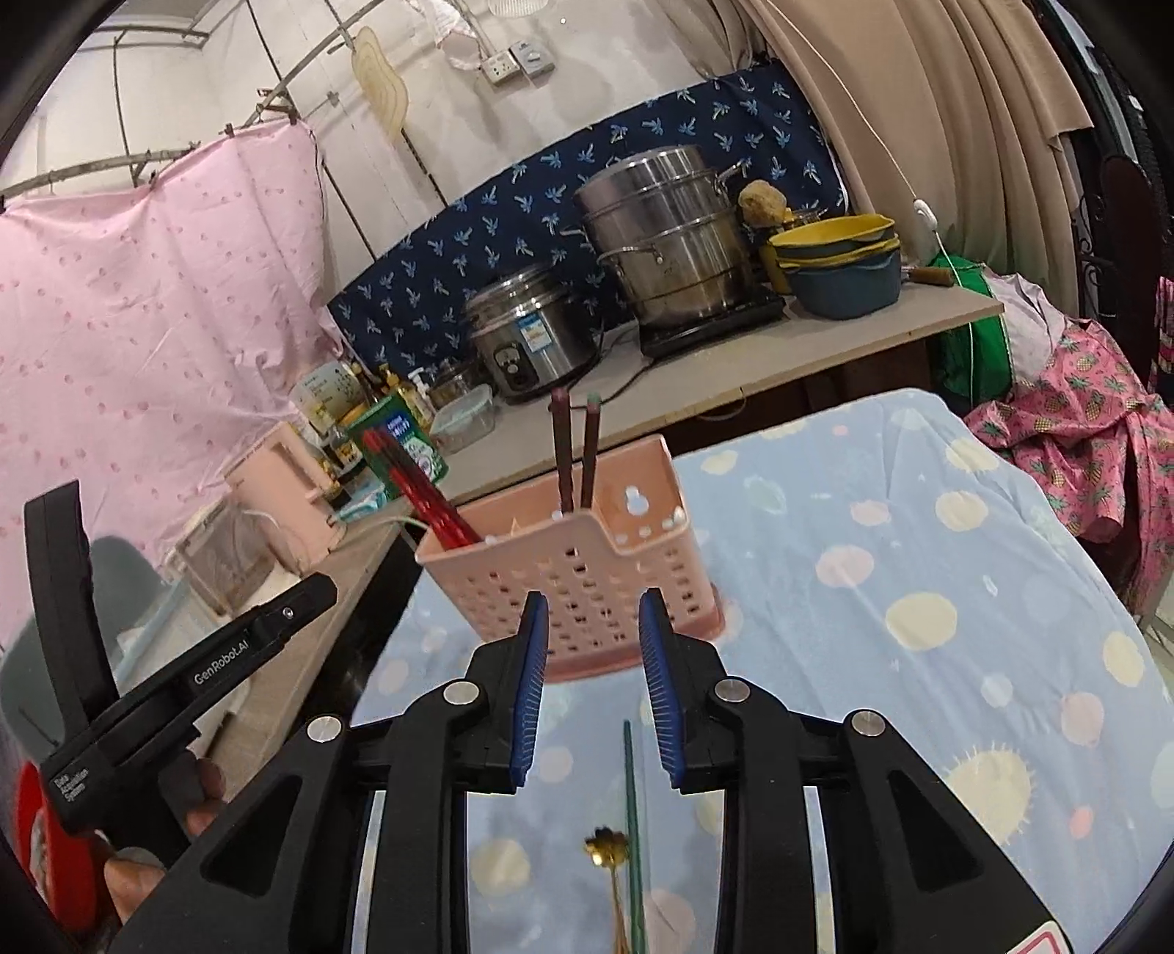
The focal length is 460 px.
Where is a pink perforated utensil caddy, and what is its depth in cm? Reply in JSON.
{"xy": [593, 561], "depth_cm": 28.4}
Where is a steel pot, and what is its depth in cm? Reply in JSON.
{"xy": [532, 339], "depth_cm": 87.9}
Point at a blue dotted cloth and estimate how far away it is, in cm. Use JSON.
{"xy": [890, 568], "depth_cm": 28.7}
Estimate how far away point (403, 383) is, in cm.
109.7
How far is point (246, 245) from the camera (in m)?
0.80
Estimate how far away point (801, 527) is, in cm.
36.9
